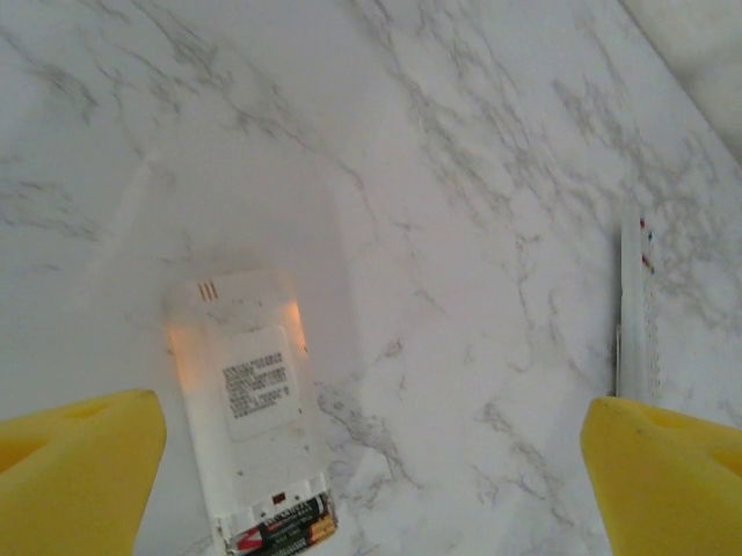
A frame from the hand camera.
<question>so is the white remote at (249, 394) more than 0.2 m from the fingertips in a straight line or what?</question>
<answer>no</answer>
<question>Which direction in the image, down or up, should the batteries at (285, 531) be moved toward the white remote at (249, 394)?</question>
<answer>up</answer>
<question>Does the batteries at (285, 531) have to be shifted right or left in the frame to come in line with the gripper?</question>
<answer>right</answer>
